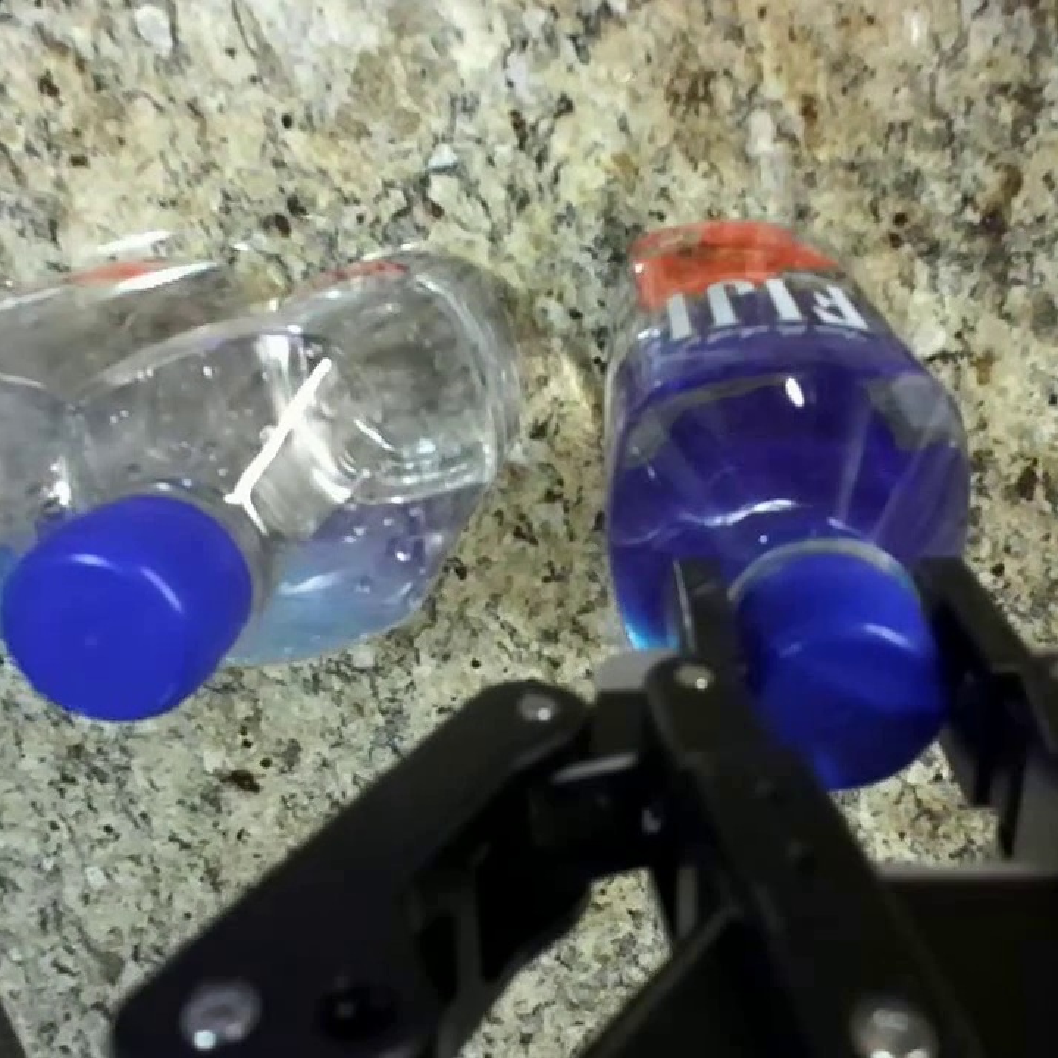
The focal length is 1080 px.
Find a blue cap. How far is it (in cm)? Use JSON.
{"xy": [127, 604], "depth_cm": 15.0}
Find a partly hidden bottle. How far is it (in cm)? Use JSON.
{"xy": [290, 438], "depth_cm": 18.4}
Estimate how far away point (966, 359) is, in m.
0.309
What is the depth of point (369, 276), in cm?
25.6
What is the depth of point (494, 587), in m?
0.347
